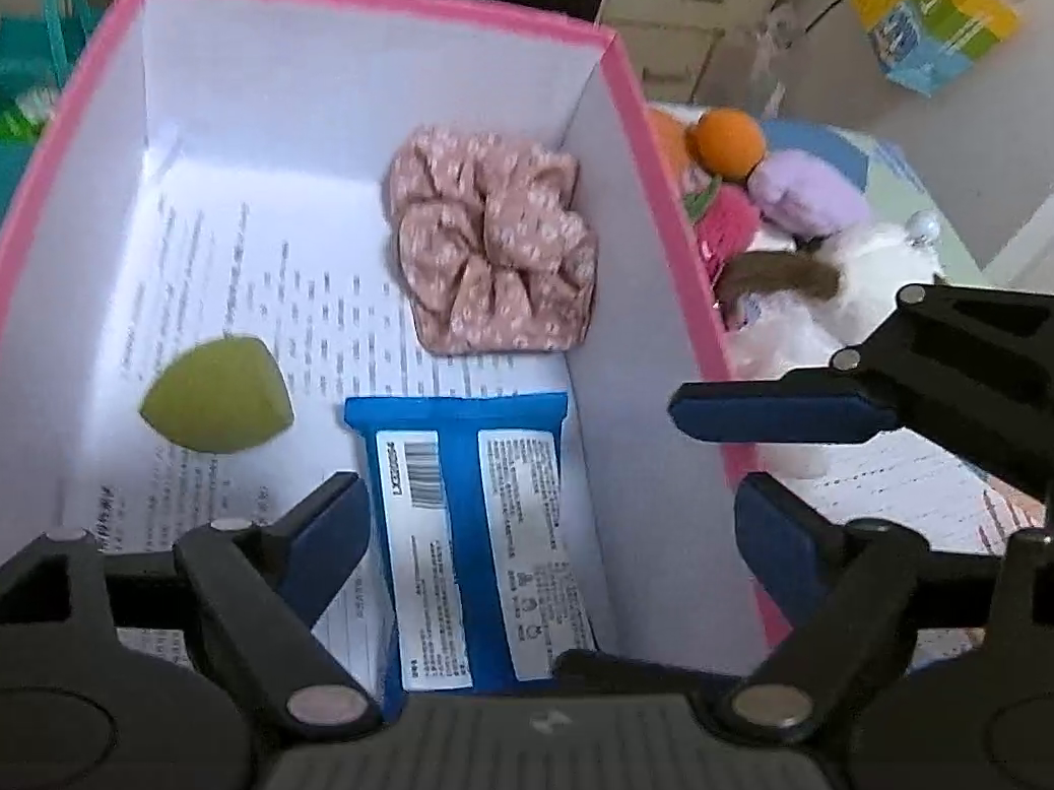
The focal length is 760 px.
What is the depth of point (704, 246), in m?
0.349
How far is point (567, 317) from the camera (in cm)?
30.5
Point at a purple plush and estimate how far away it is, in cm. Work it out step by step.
Location: (798, 193)
Edge pixels: (764, 158), (841, 231)
Size in the image = √((841 − 764)² + (231 − 158)²) = 106 px
Real size ≈ 5.6 cm
Distance = focal length × real size / size in the image = 760 × 5.6 / 106 = 40.2 cm
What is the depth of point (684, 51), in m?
1.310
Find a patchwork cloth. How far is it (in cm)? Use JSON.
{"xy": [499, 262], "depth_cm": 31.0}
